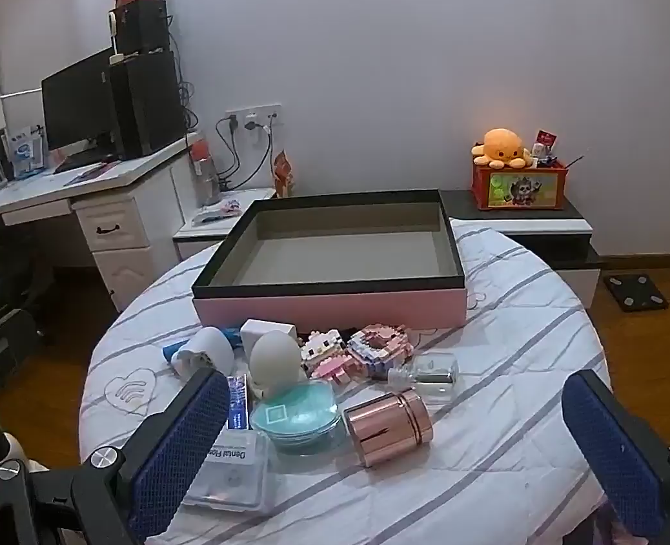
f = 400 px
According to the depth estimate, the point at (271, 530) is 0.23 m from the camera.
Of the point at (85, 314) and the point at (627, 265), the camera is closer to the point at (627, 265).
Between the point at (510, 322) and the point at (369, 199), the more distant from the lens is the point at (369, 199).
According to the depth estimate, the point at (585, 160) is 1.34 m from the camera.
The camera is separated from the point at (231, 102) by 1.47 m.
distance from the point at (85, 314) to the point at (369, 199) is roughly 1.88 m
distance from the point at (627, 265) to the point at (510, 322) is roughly 1.66 m
